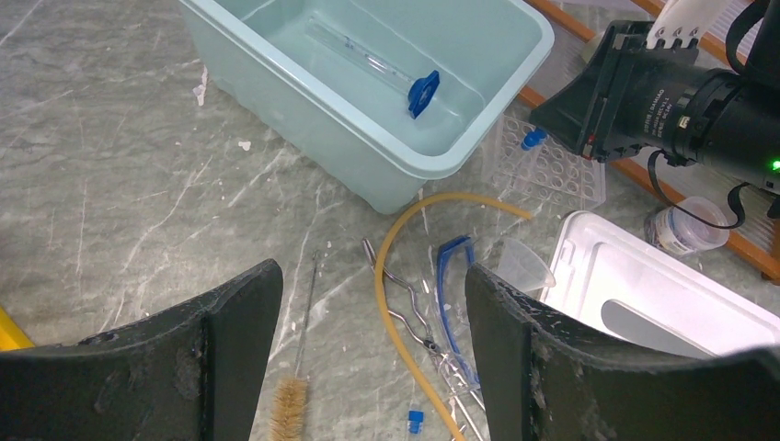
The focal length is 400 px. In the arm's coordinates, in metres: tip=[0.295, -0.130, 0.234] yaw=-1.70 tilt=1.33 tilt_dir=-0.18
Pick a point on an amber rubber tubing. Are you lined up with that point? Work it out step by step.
Amber rubber tubing: at (445, 197)
Where the gripper would land, going straight down: (324, 347)
Error right in the picture ~ 0.115 m
Error up in the picture ~ 0.159 m
Picture right, in the arm's axes = (cos(yaw), sin(yaw)) = (cos(-1.70), sin(-1.70)) = (-0.129, -0.992)
Picture up, in the arm's axes = (-sin(yaw), cos(yaw)) = (0.992, -0.129)
Move = error right * picture right + error up * picture up = 0.115 * (-0.129, -0.992) + 0.159 * (0.992, -0.129) = (0.143, -0.135) m
Goal = tip + move = (0.295, -0.130) + (0.143, -0.135) = (0.438, -0.265) m
Distance to move = sqrt(0.143**2 + (-0.135)**2) = 0.197 m
Lined up (within 0.02 m)? 0.197 >= 0.02, so no
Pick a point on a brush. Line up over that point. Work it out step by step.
Brush: at (293, 385)
Where the gripper would land, going straight down: (324, 347)
Error right in the picture ~ -0.023 m
Error up in the picture ~ -0.032 m
Picture right, in the arm's axes = (cos(yaw), sin(yaw)) = (cos(-1.70), sin(-1.70)) = (-0.129, -0.992)
Picture up, in the arm's axes = (-sin(yaw), cos(yaw)) = (0.992, -0.129)
Move = error right * picture right + error up * picture up = -0.023 * (-0.129, -0.992) + (-0.032) * (0.992, -0.129) = (-0.029, 0.027) m
Goal = tip + move = (0.295, -0.130) + (-0.029, 0.027) = (0.266, -0.103) m
Distance to move = sqrt((-0.029)**2 + 0.027**2) = 0.040 m
Lined up before the move (within 0.02 m)? 0.040 >= 0.02, so no
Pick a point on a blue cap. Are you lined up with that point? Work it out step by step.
Blue cap: at (426, 84)
Where the gripper would land, going straight down: (324, 347)
Error right in the picture ~ 0.082 m
Error up in the picture ~ 0.265 m
Picture right, in the arm's axes = (cos(yaw), sin(yaw)) = (cos(-1.70), sin(-1.70)) = (-0.129, -0.992)
Picture up, in the arm's axes = (-sin(yaw), cos(yaw)) = (0.992, -0.129)
Move = error right * picture right + error up * picture up = 0.082 * (-0.129, -0.992) + 0.265 * (0.992, -0.129) = (0.252, -0.116) m
Goal = tip + move = (0.295, -0.130) + (0.252, -0.116) = (0.547, -0.246) m
Distance to move = sqrt(0.252**2 + (-0.116)**2) = 0.277 m
Lined up (within 0.02 m)? 0.277 >= 0.02, so no
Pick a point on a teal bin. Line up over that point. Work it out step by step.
Teal bin: at (326, 101)
Where the gripper would land, going straight down: (324, 347)
Error right in the picture ~ -0.023 m
Error up in the picture ~ 0.140 m
Picture right, in the arm's axes = (cos(yaw), sin(yaw)) = (cos(-1.70), sin(-1.70)) = (-0.129, -0.992)
Picture up, in the arm's axes = (-sin(yaw), cos(yaw)) = (0.992, -0.129)
Move = error right * picture right + error up * picture up = -0.023 * (-0.129, -0.992) + 0.140 * (0.992, -0.129) = (0.142, 0.005) m
Goal = tip + move = (0.295, -0.130) + (0.142, 0.005) = (0.437, -0.125) m
Distance to move = sqrt(0.142**2 + 0.005**2) = 0.142 m
Lined up before the move (within 0.02 m)? 0.142 >= 0.02, so no
